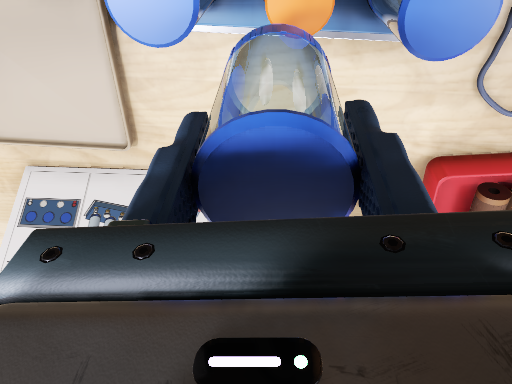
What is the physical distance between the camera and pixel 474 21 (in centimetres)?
21.6

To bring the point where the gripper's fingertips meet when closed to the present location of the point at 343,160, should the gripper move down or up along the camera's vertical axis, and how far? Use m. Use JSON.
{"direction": "down", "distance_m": 0.019}

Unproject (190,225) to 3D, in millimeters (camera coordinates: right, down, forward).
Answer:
(-15, 7, 80)

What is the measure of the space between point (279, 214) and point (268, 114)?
0.038m

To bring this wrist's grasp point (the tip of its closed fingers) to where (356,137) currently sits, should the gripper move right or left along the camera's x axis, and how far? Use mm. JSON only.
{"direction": "right", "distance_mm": 27}

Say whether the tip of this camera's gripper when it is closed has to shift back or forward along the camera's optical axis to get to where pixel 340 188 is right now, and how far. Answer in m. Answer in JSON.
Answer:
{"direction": "back", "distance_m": 0.041}

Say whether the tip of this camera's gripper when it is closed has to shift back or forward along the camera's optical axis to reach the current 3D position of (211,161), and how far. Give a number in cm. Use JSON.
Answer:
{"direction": "back", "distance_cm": 4.5}

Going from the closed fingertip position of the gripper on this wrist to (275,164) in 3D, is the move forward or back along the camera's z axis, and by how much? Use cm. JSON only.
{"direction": "back", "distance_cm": 4.5}

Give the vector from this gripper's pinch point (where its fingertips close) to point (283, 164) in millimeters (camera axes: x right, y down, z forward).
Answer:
(0, 21, -45)

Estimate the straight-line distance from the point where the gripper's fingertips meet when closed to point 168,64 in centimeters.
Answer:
27.4

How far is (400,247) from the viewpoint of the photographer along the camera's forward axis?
6.9 cm

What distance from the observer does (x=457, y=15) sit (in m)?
0.214

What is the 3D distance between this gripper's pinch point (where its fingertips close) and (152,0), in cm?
12.6

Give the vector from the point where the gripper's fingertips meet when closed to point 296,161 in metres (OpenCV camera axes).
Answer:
(0.004, 0.020, -0.046)

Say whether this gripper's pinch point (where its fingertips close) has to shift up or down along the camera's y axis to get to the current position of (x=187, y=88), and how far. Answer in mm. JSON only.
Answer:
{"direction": "up", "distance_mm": 87}

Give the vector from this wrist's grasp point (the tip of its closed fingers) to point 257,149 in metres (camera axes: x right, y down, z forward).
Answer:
(-0.009, 0.016, -0.048)

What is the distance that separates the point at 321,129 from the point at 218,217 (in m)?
0.049

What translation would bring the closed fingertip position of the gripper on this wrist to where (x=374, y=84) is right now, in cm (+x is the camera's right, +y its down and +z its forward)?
(12.0, -8.7, 23.1)

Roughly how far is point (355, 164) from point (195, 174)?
0.053 metres

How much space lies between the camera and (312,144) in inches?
4.35
